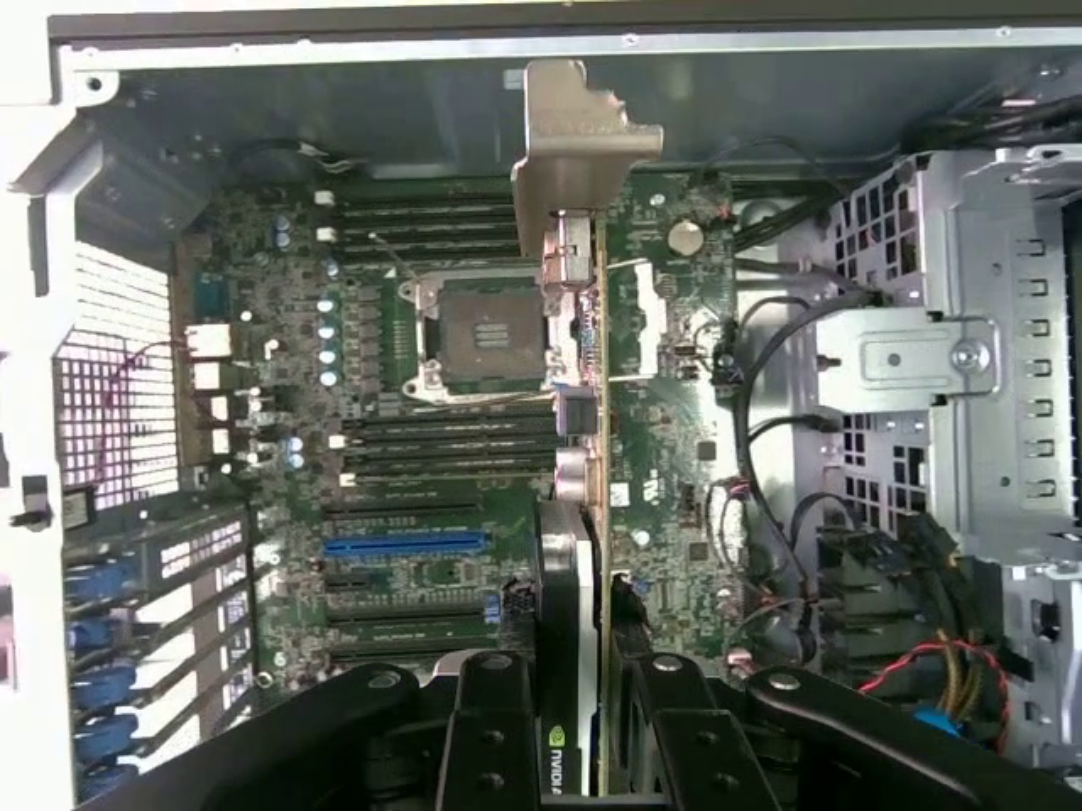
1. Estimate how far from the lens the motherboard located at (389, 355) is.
Depth: 37.9 cm.
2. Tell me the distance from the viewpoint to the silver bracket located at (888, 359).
About 30.8 cm.
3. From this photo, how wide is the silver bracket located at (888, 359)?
Something like 4.7 cm.
